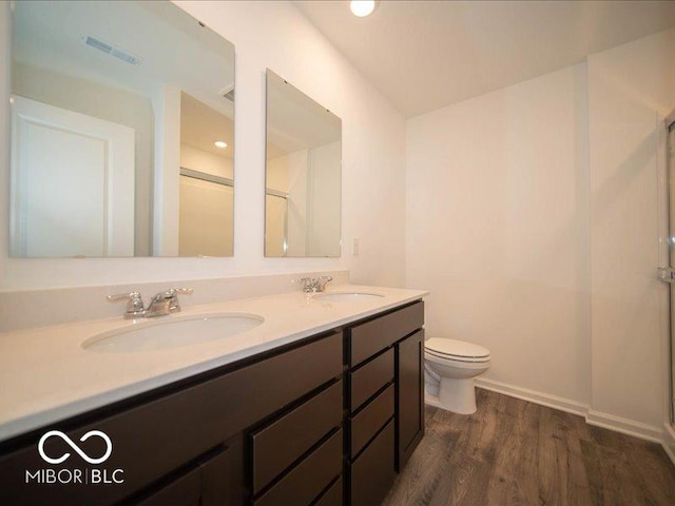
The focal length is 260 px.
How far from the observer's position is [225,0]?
113cm

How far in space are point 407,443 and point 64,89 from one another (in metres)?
1.87

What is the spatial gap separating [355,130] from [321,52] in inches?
20.0

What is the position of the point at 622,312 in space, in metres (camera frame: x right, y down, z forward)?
(1.77, 0.37, 1.62)

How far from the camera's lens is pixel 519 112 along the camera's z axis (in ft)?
6.69

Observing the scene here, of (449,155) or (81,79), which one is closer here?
(81,79)

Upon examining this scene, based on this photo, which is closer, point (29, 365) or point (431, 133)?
point (29, 365)

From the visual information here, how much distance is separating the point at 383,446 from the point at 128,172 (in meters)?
1.40

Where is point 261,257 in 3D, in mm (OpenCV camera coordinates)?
(-373, 23, 1273)

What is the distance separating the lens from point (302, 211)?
151cm

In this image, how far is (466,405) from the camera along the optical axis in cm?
179

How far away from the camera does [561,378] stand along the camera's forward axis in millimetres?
1853

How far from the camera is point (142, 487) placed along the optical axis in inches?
16.5

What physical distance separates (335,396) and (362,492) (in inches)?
17.3

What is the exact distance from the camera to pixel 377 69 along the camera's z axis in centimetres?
190

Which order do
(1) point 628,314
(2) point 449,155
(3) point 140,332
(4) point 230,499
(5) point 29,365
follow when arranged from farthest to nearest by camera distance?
(2) point 449,155
(1) point 628,314
(3) point 140,332
(4) point 230,499
(5) point 29,365

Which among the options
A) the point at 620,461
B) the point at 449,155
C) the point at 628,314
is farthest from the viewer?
the point at 449,155

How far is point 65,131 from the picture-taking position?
30.1 inches

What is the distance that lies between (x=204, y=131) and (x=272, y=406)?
41.6 inches

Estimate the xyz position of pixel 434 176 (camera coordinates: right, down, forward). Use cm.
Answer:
(89, -71, 241)

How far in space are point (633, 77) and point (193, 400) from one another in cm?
275

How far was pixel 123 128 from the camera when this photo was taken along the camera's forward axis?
87cm

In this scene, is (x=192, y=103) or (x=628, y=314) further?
(x=628, y=314)
